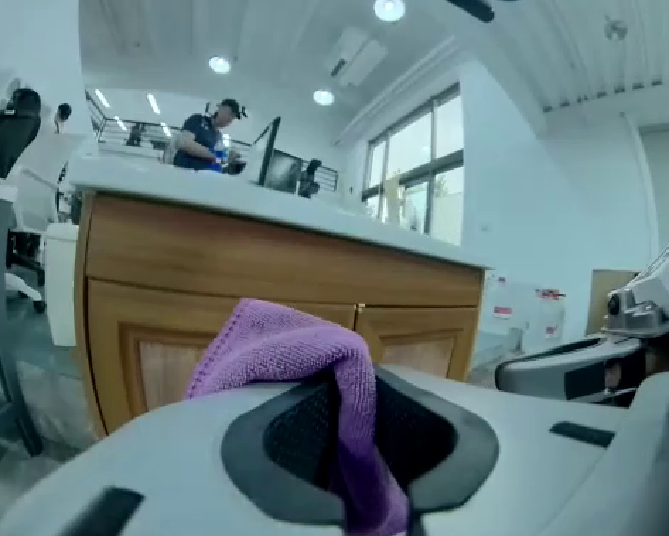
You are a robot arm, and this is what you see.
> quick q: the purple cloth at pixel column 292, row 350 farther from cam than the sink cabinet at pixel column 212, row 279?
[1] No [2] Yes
1
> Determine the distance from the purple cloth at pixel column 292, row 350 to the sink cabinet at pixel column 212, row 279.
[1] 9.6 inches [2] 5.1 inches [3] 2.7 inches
2
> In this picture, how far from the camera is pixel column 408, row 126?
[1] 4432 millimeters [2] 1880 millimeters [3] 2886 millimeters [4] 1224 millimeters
1
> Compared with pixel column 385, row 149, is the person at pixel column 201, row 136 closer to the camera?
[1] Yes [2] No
1
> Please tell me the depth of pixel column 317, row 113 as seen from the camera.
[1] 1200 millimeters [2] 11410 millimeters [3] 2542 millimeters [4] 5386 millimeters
4
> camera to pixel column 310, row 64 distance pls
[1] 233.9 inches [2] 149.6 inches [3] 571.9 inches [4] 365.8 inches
2
